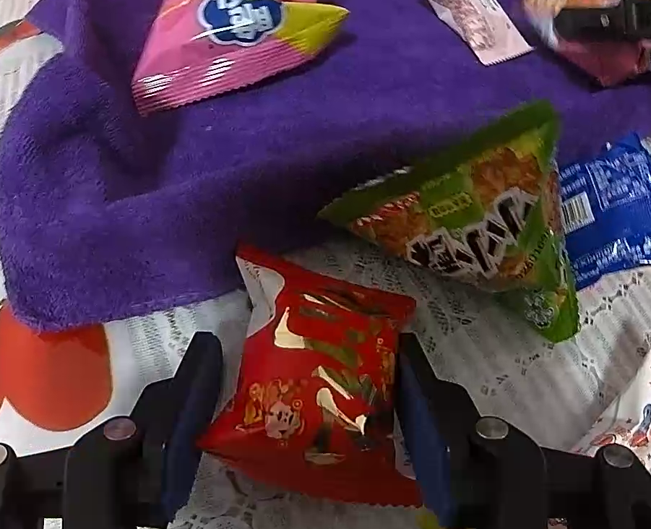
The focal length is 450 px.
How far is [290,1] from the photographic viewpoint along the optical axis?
0.173 meters

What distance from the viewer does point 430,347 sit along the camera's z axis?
0.136 m

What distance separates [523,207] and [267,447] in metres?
0.083

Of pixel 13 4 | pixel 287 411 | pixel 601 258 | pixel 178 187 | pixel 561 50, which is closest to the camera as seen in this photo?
pixel 287 411

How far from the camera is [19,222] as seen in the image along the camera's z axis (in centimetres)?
10.0

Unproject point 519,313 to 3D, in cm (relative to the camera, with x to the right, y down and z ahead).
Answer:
(6.6, 1.7, 14.1)

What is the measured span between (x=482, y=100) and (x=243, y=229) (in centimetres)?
14.9

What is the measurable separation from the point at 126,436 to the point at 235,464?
0.096 ft

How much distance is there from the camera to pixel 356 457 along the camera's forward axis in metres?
0.091

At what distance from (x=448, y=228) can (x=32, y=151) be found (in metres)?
0.119

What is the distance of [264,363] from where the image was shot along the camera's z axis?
9.6cm

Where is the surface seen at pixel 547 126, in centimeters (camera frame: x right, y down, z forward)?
(5.2, -3.1, 9.0)

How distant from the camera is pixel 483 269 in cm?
12.0

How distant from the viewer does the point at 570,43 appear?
199 millimetres

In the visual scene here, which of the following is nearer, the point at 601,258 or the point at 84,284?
the point at 84,284

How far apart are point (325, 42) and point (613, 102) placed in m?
0.142

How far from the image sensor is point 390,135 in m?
0.129

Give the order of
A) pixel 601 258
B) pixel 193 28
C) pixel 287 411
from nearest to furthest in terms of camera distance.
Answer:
pixel 287 411
pixel 601 258
pixel 193 28

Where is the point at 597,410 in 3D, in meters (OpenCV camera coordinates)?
(0.095, 0.052, 0.128)

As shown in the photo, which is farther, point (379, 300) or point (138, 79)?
point (138, 79)

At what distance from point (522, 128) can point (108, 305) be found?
0.121 m

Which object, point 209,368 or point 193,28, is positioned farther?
point 193,28

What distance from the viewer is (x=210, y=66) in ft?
0.551
